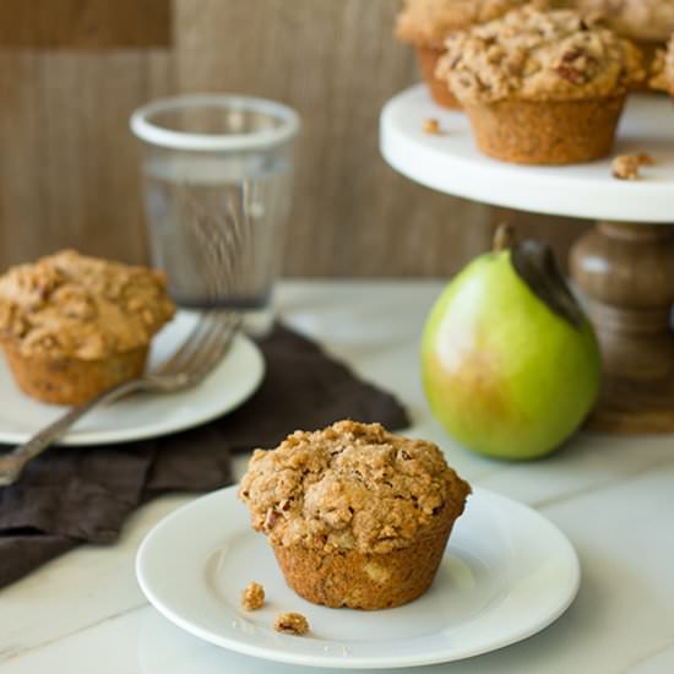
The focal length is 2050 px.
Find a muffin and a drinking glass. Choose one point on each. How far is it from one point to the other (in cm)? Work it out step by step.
Muffin: pixel (354, 514), depth ≈ 73.4 cm
Drinking glass: pixel (217, 195), depth ≈ 101.4 cm
Gap in the image plane ≈ 14.9 cm
Depth gap = 101.4 - 73.4 = 28.0 cm
Distance = √(gap in the image plane² + depth gap²) = √(14.9² + 28.0²) = 31.7 cm
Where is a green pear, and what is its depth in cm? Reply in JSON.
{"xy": [510, 354], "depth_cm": 86.1}
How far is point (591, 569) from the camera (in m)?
0.799
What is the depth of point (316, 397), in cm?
95.4
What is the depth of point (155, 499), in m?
0.856
